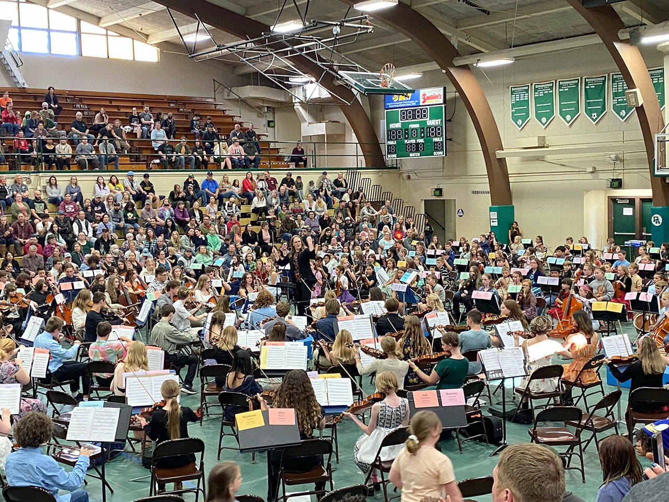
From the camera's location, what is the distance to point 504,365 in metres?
7.32

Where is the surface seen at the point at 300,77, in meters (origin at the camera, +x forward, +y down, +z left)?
(21.38, -5.36, 1.06)

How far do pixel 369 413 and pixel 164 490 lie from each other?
3.05m

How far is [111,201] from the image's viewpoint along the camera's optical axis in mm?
17984

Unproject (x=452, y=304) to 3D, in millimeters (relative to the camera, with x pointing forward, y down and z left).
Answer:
(14477, 1111, -2479)

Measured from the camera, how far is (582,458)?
267 inches

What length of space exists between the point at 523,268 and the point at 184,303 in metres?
7.26

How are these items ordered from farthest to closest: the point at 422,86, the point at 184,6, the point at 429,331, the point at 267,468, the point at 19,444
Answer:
the point at 422,86 > the point at 184,6 > the point at 429,331 > the point at 267,468 > the point at 19,444

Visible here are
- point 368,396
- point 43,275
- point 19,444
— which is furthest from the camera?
point 43,275

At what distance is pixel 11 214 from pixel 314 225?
322 inches

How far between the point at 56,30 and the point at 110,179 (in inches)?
347

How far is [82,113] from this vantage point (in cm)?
2328

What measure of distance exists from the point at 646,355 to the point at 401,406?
284 cm

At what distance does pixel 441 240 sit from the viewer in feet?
87.8

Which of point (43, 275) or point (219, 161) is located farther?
point (219, 161)

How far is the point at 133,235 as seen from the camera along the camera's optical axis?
17.4 metres

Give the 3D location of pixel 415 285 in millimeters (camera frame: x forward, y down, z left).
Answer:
(13352, 661, -1570)

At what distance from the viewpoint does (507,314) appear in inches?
402

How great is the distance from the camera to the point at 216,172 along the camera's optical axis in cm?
2161

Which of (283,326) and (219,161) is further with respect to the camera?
(219,161)

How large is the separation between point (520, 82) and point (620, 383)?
15706mm

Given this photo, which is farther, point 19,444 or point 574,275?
point 574,275

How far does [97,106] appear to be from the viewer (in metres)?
24.4
